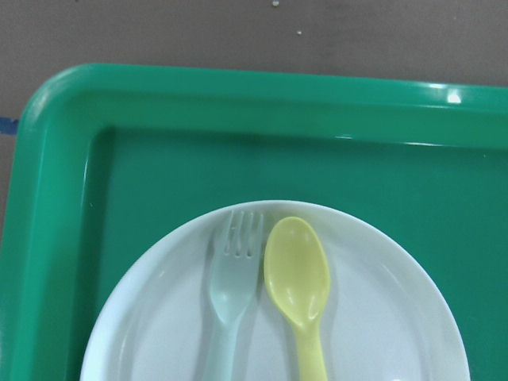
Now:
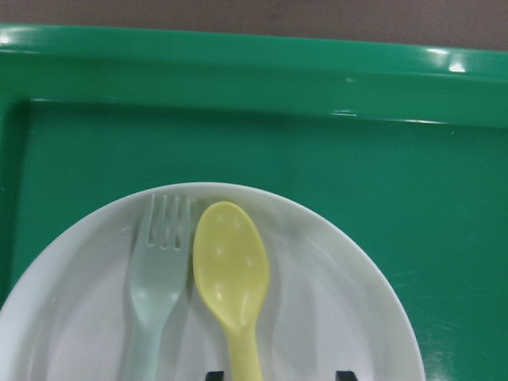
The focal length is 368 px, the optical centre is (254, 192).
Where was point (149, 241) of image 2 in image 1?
[226, 251]
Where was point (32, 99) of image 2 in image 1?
[116, 126]
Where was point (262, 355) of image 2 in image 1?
[323, 351]
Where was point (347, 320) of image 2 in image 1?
[397, 320]
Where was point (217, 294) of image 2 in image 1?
[286, 297]
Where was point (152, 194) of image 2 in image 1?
[231, 211]
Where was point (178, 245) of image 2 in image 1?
[250, 254]
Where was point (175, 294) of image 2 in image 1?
[249, 296]
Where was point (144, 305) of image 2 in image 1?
[222, 306]
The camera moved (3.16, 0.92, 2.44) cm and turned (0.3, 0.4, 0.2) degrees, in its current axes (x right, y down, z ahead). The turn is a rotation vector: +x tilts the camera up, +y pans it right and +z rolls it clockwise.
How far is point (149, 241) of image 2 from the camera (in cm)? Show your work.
Same point in image 1: (226, 251)
Lens distortion: small
With the camera's turn undone = (226, 251) rotated by (-0.3, -0.4, -0.2) degrees = (224, 253)
Disparity in x = 224 - 149 = 75 px
Pixels from centre = 224 - 254 = -30 px
Depth = (focal length · move right - pixels from centre · move ahead) / disparity = (368 · 3.16 - (-30) · 2.44) / 75 = (1162.88 - (-73.2)) / 75 = 1236.08 / 75 = 16.5 cm
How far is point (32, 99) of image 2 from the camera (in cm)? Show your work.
Same point in image 1: (116, 126)
Lens distortion: small
With the camera's turn undone = (116, 126) rotated by (-0.3, -0.4, -0.2) degrees = (113, 128)
Disparity in x = 113 - 32 = 81 px
Pixels from centre = 113 - 254 = -141 px
Depth = (focal length · move right - pixels from centre · move ahead) / disparity = (368 · 3.16 - (-141) · 2.44) / 81 = (1162.88 - (-344.04)) / 81 = 1506.92 / 81 = 18.6 cm
